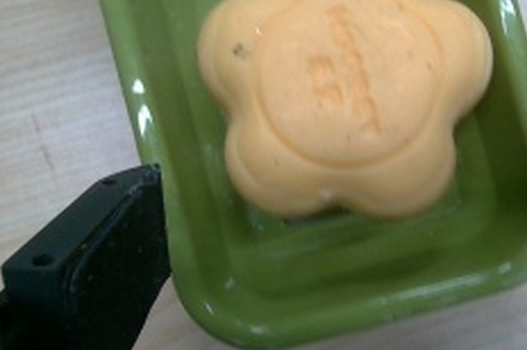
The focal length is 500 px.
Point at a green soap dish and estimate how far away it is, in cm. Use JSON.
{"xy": [285, 282], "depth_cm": 12.4}
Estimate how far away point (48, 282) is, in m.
0.062
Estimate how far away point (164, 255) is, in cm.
9.3
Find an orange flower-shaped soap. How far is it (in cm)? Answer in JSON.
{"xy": [346, 60], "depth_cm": 8.4}
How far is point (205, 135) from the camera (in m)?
0.128
